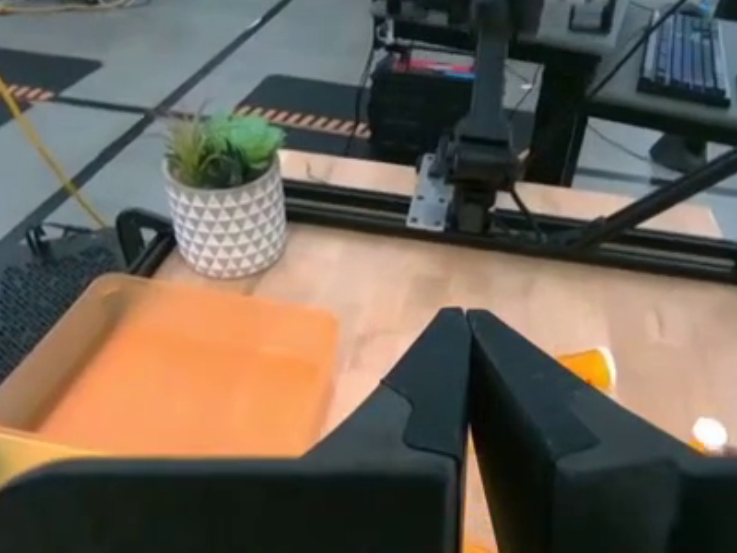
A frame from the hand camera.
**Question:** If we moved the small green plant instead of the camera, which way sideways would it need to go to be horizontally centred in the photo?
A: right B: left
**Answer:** A

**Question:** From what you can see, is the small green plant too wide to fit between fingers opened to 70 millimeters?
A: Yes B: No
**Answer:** A

